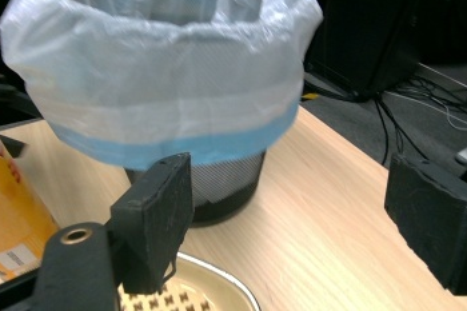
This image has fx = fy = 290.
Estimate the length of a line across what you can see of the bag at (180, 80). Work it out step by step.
Physical size ≈ 20.9 cm
Edge pixels: (23, 80), (302, 80)
Size in the image = 302 - 23 = 279 px
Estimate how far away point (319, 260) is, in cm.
37.4
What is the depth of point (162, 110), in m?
0.205
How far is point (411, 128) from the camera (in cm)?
170.5
